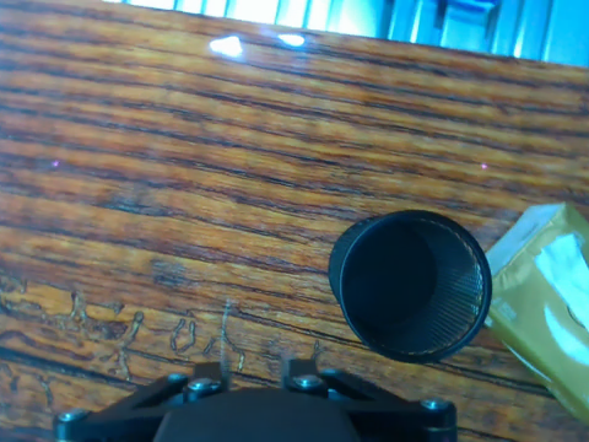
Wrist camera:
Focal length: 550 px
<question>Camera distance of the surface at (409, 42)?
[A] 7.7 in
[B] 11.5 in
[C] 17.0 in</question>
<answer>C</answer>
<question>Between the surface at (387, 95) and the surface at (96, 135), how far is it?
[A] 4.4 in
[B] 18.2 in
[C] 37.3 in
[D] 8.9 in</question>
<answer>D</answer>
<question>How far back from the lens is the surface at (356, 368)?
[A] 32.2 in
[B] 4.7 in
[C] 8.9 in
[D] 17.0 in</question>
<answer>D</answer>
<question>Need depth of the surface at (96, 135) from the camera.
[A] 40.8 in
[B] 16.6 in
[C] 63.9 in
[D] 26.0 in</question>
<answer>B</answer>
